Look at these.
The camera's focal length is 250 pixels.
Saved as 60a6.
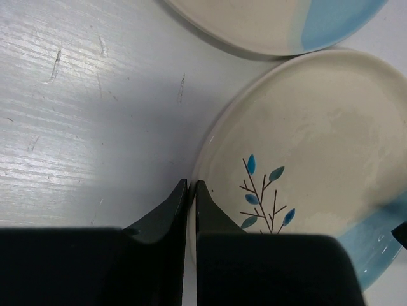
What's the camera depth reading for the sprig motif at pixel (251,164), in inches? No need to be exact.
Roughly 6 inches.
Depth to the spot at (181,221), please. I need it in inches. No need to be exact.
Roughly 3 inches.
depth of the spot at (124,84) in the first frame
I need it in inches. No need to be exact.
Roughly 5 inches.
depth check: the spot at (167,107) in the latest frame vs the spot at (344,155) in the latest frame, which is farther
The spot at (344,155) in the latest frame.
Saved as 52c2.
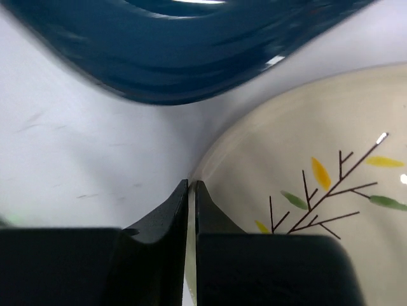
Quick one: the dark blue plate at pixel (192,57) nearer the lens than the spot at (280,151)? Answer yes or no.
Yes.
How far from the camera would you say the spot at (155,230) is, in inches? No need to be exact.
Roughly 3 inches.
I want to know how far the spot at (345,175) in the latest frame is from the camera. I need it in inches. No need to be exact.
Roughly 6 inches.
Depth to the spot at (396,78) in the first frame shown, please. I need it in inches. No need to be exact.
Roughly 7 inches.
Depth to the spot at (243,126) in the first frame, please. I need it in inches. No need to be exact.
Roughly 6 inches.
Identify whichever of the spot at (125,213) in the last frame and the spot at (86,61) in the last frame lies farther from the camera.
The spot at (125,213) in the last frame.
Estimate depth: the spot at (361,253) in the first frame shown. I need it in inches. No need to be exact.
Roughly 8 inches.
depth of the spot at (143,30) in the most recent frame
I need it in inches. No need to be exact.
Roughly 4 inches.
